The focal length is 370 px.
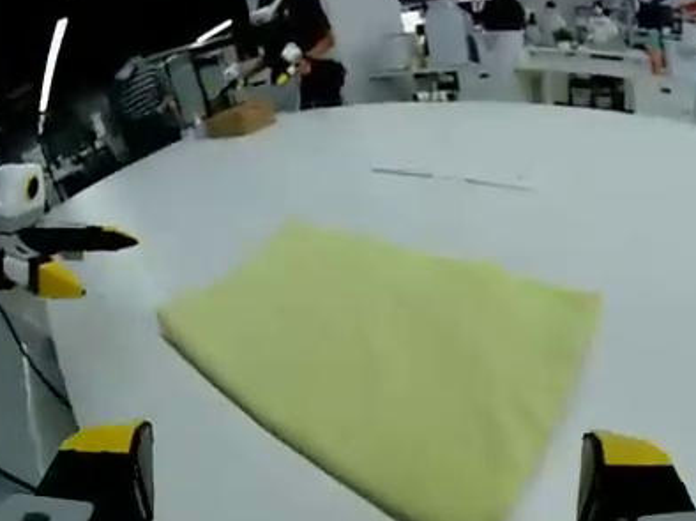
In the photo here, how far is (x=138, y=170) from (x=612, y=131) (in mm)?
1608

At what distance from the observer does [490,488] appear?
16.9cm

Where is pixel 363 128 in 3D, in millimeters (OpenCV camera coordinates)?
(37, -340, 920)

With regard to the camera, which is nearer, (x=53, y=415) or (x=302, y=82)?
(x=53, y=415)

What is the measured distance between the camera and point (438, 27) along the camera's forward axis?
7.104ft

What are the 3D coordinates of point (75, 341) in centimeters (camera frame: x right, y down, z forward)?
(-36.0, 10.7, 39.0)

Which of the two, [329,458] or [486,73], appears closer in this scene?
[329,458]

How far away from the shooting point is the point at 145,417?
0.27 m

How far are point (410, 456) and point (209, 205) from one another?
0.60 meters

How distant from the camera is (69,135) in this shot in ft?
12.71

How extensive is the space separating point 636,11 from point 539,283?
245.56 inches

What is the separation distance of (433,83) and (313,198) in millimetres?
2693

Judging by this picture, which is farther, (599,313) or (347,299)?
(347,299)

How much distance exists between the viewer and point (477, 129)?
71.5cm

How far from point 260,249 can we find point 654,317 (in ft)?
1.42

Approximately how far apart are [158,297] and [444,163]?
46.8 centimetres

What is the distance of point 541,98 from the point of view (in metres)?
2.42

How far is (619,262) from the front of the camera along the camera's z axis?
0.933 ft

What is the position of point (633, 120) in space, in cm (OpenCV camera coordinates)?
(64.4, -31.7, 62.5)

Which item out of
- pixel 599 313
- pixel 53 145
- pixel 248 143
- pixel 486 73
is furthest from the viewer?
pixel 53 145

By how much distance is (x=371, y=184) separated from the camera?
56.5 centimetres

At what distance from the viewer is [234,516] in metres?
0.18

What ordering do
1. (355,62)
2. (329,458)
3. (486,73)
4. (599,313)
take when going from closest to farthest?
(329,458) → (599,313) → (486,73) → (355,62)
